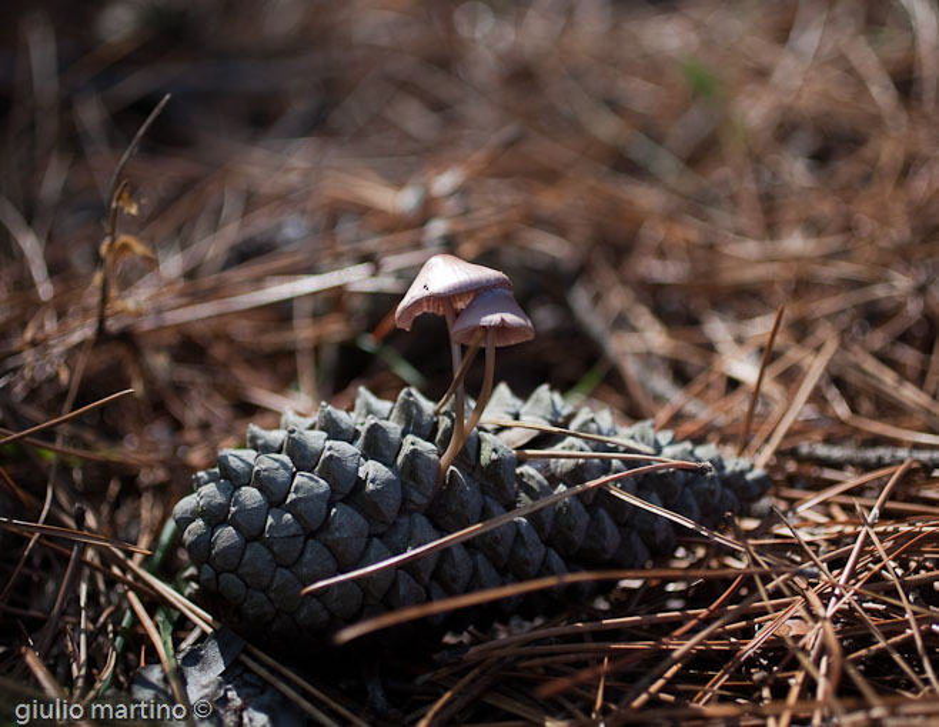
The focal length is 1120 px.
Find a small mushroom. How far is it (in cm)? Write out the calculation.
Pixel: (445, 300)
Edges: (448, 254), (454, 437)
Size in pixels = √((454 − 448)² + (437 − 254)²) = 183 px
Actual size ≈ 3.5 cm
Distance from the camera = focal length × actual size ÷ size in pixels = 1120 × 3.5 ÷ 183 = 21.4 cm
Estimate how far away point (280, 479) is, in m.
0.22
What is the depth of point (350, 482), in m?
0.22
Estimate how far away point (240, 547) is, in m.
0.22
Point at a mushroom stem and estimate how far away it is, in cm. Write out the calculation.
Pixel: (455, 364)
Edges: (445, 470), (448, 300)
Size in pixels = √((448 − 445)² + (470 − 300)²) = 170 px
Actual size ≈ 3.4 cm
Distance from the camera = focal length × actual size ÷ size in pixels = 1120 × 3.4 ÷ 170 = 22.4 cm
